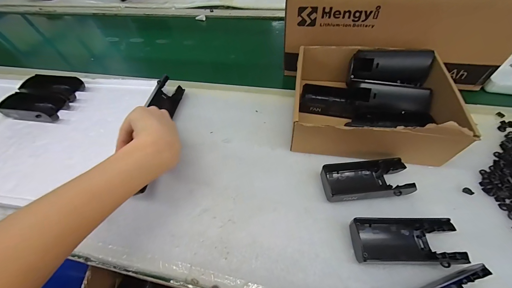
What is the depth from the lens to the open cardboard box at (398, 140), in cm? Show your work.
Opposite edges: (293, 115), (480, 134)
Physical size parallel to the image plane: about 28.6 cm
Size in pixels = sqrt((480 - 293)^2 + (134 - 115)^2) = 188 px
Focal length: about 220 px
Depth = focal length * physical size / size in pixels = 220 * 28.6 / 188 = 33.5 cm
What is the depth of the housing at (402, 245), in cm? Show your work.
Opposite edges: (353, 251), (467, 253)
Physical size parallel to the image plane: about 12.7 cm
Size in pixels = sqrt((467 - 353)^2 + (253 - 251)^2) = 114 px
Depth = focal length * physical size / size in pixels = 220 * 12.7 / 114 = 24.5 cm
